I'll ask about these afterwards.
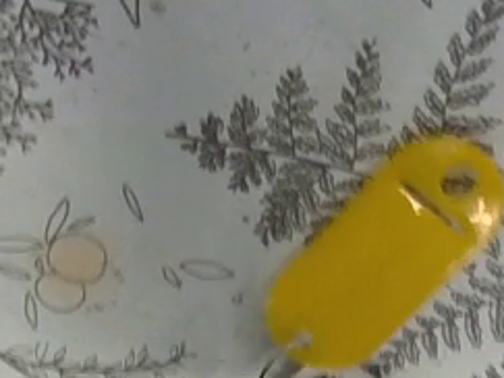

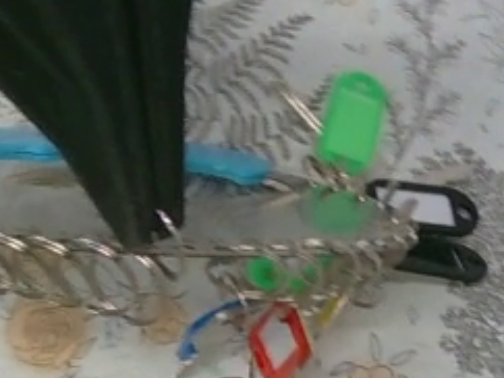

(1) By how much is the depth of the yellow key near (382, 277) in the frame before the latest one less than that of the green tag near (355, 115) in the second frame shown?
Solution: 17.6 centimetres
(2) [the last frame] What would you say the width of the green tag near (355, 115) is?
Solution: 2.3 centimetres
